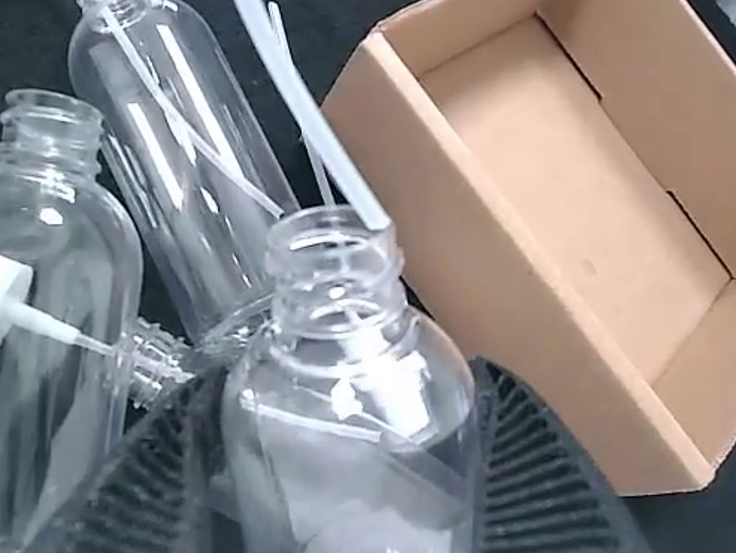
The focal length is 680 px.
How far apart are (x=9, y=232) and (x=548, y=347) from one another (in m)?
0.141

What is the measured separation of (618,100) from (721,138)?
0.145 feet

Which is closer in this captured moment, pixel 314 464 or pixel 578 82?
pixel 314 464

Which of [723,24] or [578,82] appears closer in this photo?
[578,82]

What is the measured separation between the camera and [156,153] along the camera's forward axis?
0.179 metres

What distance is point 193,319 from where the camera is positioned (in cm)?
17.7

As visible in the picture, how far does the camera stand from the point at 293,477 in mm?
118

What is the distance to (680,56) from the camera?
275 mm

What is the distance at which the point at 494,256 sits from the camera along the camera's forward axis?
0.192 meters

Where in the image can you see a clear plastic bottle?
(347, 458)

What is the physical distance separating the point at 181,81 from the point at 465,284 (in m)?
0.099

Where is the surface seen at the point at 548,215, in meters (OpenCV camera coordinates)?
(0.070, -0.023, 0.268)

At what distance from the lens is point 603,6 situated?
28.5 cm

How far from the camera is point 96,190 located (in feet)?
0.460

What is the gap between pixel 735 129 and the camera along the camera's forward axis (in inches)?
10.79

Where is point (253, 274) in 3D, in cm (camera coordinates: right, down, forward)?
(-3.0, -0.1, 17.4)

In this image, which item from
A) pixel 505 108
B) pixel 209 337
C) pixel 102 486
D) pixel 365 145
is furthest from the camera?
pixel 505 108

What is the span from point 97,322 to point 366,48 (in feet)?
0.334
